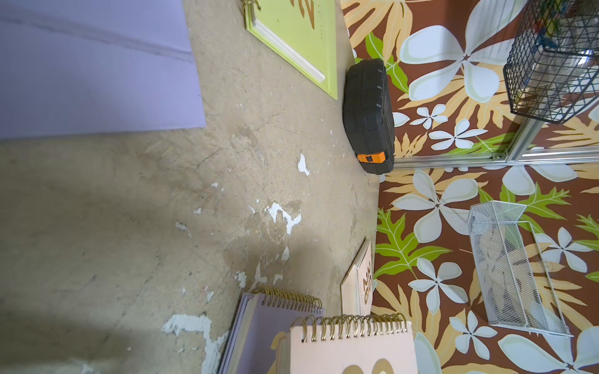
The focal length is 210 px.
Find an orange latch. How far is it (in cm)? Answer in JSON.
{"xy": [373, 159], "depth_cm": 44.7}
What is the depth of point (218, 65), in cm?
14.4
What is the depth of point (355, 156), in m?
0.47
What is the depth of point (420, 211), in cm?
73.1
